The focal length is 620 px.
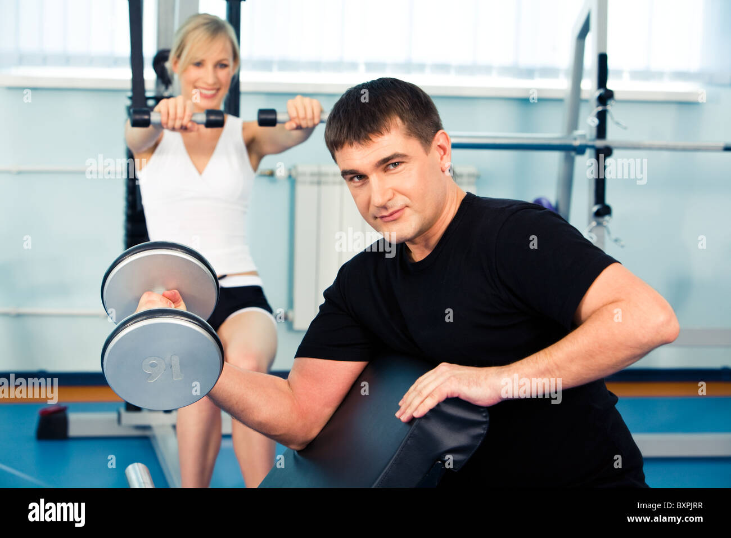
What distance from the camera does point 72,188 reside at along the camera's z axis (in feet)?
10.3

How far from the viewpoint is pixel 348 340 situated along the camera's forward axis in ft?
4.02

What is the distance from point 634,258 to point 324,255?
171cm

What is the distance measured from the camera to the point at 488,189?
11.1ft

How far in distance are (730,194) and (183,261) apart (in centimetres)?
337

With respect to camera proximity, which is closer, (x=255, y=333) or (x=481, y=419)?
(x=481, y=419)

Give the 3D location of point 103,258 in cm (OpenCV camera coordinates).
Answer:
(-134, -5, 319)

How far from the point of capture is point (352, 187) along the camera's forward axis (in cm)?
117

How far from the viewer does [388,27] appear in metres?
3.26

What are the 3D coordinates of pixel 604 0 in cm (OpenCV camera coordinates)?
(95, -106, 246)

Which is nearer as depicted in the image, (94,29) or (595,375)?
(595,375)

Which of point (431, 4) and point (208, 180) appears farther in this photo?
point (431, 4)

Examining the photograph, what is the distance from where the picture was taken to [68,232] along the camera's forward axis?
124 inches

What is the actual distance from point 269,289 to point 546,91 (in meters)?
1.83

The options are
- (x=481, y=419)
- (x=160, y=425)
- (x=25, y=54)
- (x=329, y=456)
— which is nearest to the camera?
(x=481, y=419)

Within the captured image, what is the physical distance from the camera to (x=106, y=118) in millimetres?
3174

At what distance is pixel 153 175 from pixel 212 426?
79 centimetres

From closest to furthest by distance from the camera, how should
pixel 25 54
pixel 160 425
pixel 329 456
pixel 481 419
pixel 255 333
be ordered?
1. pixel 481 419
2. pixel 329 456
3. pixel 255 333
4. pixel 160 425
5. pixel 25 54

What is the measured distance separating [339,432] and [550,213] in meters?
0.53

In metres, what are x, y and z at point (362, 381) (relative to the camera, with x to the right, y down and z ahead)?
(0.00, 0.21, 1.18)

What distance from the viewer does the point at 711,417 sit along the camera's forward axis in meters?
2.98

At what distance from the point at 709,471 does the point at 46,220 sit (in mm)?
3184
